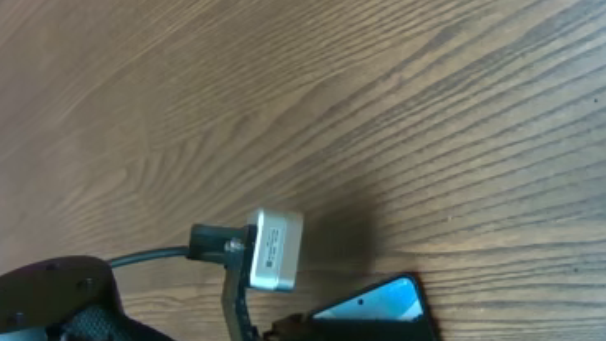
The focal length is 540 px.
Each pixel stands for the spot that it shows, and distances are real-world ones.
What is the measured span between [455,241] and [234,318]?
0.132 metres

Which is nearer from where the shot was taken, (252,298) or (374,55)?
(374,55)

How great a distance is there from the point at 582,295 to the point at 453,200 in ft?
0.283

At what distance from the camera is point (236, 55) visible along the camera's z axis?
0.420 metres

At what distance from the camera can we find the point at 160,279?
526 mm

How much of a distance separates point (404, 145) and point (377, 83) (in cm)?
4.3

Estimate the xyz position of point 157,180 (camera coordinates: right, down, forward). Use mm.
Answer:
(-131, 9, 511)

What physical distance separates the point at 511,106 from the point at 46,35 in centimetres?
53.8

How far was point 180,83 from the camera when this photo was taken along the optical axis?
0.471 meters

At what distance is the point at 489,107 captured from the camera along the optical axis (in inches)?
11.20

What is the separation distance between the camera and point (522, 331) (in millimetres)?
286

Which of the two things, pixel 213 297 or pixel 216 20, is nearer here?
pixel 216 20

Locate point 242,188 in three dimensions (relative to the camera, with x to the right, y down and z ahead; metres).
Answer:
(-0.046, 0.014, 0.431)

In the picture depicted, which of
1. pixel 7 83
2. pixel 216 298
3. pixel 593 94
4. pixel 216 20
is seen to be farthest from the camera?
pixel 7 83

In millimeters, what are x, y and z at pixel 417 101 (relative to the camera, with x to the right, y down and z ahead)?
(69, -42, 315)

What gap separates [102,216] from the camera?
58.7 cm

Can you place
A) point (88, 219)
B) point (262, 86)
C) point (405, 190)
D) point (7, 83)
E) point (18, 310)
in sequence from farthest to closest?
point (7, 83) → point (88, 219) → point (262, 86) → point (405, 190) → point (18, 310)

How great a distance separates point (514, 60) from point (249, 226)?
16.4cm

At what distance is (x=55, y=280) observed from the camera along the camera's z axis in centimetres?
23.9

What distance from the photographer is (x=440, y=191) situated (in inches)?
12.26

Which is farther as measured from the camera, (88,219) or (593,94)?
(88,219)

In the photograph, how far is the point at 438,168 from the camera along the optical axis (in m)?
0.311

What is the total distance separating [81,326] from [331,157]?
196 mm
